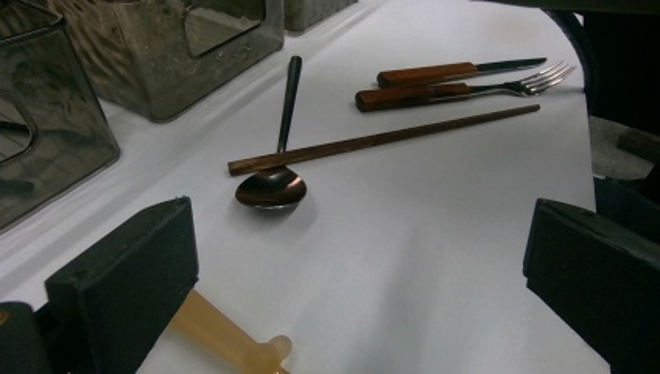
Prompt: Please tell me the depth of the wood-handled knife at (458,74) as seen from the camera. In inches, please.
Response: 11.5

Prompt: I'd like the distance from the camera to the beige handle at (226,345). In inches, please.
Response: 5.0

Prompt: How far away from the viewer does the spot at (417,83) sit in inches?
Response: 11.0

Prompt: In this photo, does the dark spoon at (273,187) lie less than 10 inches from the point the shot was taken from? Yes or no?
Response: Yes

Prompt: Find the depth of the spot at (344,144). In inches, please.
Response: 8.5

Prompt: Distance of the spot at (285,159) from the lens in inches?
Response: 7.9

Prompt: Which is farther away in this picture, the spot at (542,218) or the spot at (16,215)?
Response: spot at (16,215)

